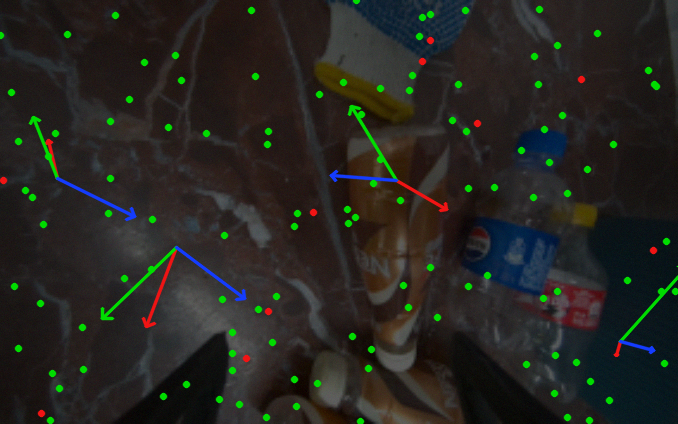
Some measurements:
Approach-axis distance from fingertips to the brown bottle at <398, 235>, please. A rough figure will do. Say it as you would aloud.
forty-nine millimetres
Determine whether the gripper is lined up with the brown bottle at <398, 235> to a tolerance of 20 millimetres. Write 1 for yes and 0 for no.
0
